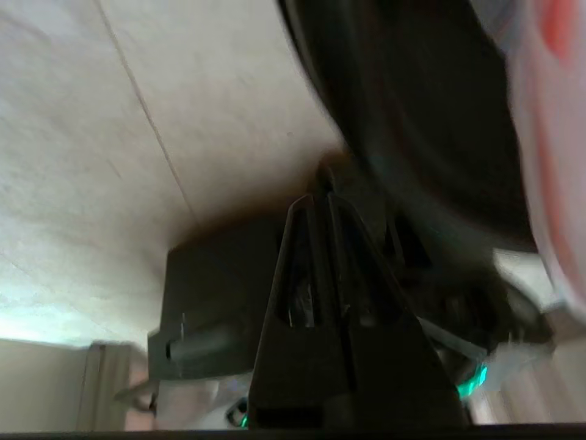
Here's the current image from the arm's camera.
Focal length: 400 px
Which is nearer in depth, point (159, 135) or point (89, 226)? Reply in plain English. Point (159, 135), by the look of it.
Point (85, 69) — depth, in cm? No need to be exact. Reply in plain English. 36 cm from the camera.
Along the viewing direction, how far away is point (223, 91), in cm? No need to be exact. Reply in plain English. I'd say 40 cm.
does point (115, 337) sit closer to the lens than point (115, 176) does No
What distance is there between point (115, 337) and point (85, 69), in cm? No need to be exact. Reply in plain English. Looks like 75 cm.
